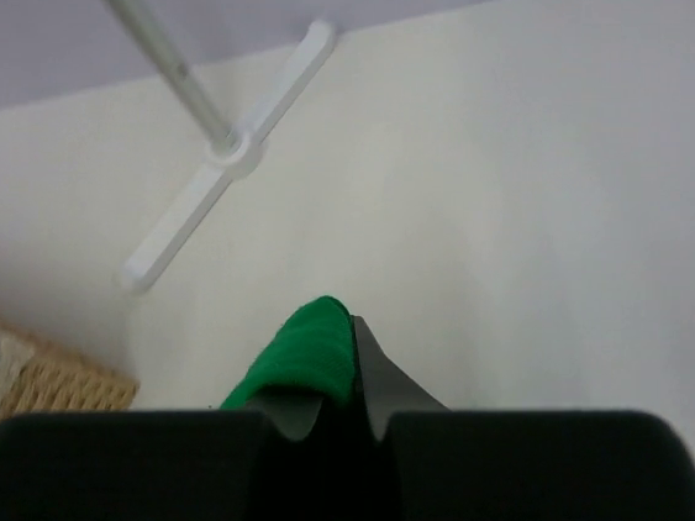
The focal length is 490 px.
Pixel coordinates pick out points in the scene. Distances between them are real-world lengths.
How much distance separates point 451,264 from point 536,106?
0.187 m

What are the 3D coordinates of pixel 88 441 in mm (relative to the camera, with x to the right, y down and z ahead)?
(-18, 13, 33)

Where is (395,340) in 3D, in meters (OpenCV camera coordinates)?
(0.042, 0.069, 0.419)

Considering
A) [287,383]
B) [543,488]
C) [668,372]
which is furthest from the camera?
[668,372]

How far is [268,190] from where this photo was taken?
1.690ft

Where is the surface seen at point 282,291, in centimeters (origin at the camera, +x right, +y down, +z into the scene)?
(-6.3, 3.0, 46.4)

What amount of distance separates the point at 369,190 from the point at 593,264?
0.703 feet

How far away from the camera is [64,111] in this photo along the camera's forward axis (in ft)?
2.133

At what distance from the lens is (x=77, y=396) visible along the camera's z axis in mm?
394

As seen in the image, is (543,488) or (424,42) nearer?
(543,488)

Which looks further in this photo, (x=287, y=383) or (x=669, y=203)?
(x=669, y=203)

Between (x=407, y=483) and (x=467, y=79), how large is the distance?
1.749ft

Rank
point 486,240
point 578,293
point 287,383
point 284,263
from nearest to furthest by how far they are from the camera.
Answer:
point 287,383
point 578,293
point 486,240
point 284,263

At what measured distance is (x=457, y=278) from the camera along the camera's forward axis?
1.404 feet

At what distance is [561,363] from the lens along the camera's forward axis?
1.246 feet

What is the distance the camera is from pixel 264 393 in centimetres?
8.9

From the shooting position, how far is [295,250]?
0.479 metres

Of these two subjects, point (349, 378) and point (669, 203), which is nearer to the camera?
point (349, 378)

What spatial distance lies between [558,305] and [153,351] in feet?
1.236

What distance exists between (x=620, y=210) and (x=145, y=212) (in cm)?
48.3

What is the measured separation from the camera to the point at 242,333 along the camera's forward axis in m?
0.457

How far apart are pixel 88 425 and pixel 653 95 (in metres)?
0.544

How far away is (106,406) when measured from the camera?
1.405 ft
